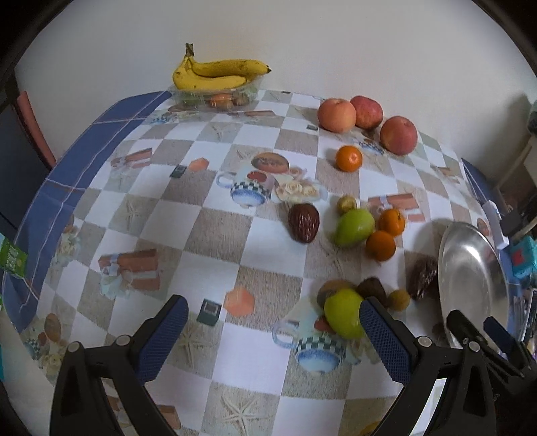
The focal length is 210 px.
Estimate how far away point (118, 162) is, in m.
0.282
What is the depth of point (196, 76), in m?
0.333
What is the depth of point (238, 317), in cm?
18.8
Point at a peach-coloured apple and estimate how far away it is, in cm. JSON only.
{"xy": [336, 114], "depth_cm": 30.1}
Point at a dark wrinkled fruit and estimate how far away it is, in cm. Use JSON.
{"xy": [302, 217], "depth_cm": 21.4}
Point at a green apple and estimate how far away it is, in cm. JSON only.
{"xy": [356, 224], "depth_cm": 20.8}
